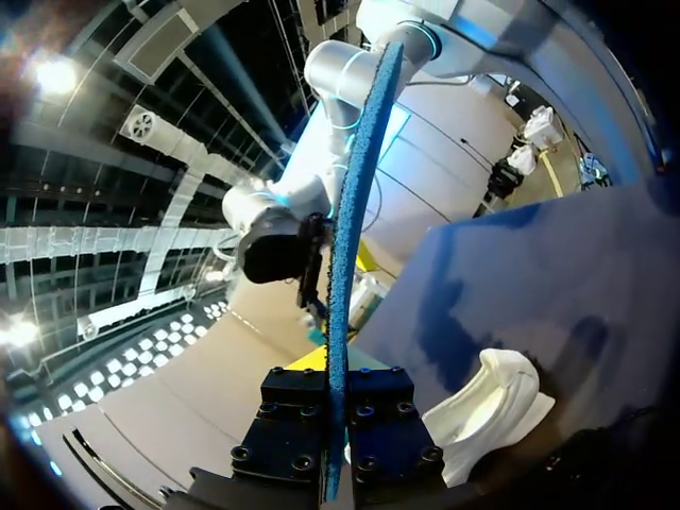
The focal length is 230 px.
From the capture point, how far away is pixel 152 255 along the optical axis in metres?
4.089

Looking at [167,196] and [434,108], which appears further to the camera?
[167,196]

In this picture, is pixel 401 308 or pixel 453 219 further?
pixel 453 219

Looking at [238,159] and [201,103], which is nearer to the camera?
[201,103]

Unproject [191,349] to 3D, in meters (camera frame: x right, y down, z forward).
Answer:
(-1.630, 0.990, 1.982)

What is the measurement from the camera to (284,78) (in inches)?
165.97

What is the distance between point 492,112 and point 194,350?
439.4 cm

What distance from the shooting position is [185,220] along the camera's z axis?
478.8 cm

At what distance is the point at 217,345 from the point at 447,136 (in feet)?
11.396

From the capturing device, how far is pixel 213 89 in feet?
10.322

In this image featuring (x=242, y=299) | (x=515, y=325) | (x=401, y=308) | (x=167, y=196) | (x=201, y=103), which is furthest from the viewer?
(x=167, y=196)

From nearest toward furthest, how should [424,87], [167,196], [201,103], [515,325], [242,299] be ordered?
[515,325]
[424,87]
[242,299]
[201,103]
[167,196]

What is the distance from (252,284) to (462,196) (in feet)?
8.470

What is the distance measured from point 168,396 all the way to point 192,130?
480.5 cm

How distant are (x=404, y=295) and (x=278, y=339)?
89.65 inches

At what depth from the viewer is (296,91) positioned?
195.78 inches

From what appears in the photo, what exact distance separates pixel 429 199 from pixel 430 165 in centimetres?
35.8

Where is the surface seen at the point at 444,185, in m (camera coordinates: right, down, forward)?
(1.090, -0.765, 2.024)

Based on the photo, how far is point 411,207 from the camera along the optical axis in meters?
2.114

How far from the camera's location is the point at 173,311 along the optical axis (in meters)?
5.276

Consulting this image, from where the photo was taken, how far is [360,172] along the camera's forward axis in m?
0.064

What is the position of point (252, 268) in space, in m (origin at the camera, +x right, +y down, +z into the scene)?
(-0.104, 0.010, 0.260)

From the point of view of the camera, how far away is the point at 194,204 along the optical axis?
4.803 metres
